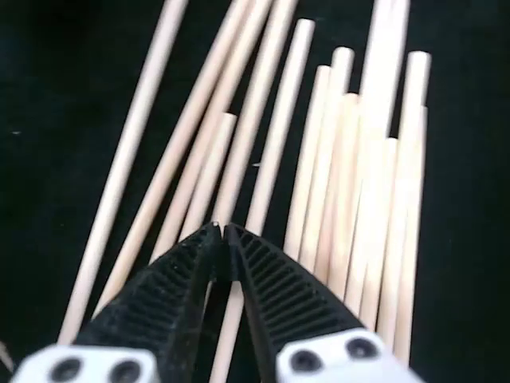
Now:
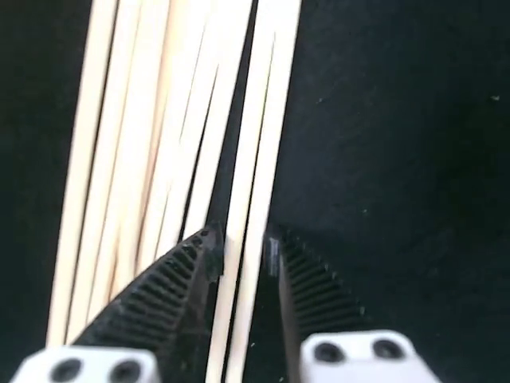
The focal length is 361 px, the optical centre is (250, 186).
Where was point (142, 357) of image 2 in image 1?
on the gripper
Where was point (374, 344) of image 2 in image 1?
on the gripper
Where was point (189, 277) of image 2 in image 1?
on the gripper
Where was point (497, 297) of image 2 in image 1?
out of view
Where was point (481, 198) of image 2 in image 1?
out of view
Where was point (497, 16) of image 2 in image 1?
out of view
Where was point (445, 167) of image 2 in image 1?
out of view
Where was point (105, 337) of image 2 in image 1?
on the gripper
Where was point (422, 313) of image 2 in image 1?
out of view
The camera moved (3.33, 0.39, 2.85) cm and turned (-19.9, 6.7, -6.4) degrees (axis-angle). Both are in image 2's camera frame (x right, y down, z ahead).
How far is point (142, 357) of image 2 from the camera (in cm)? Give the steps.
Match in image 1: it moves with the camera, so can't triangulate
Estimated depth: about 7.6 cm
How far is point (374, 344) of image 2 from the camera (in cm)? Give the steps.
Match in image 1: it moves with the camera, so can't triangulate
Estimated depth: about 7.8 cm
